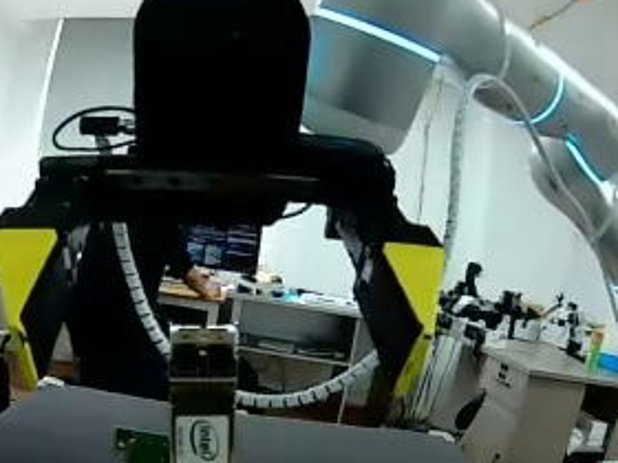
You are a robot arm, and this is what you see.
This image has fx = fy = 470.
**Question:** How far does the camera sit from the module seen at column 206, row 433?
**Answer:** It's 0.1 m away.

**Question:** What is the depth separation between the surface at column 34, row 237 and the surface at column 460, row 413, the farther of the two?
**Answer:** 1.4 m behind.

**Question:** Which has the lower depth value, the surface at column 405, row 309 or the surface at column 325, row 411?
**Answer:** the surface at column 405, row 309

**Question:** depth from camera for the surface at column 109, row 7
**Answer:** 2.8 m, roughly.

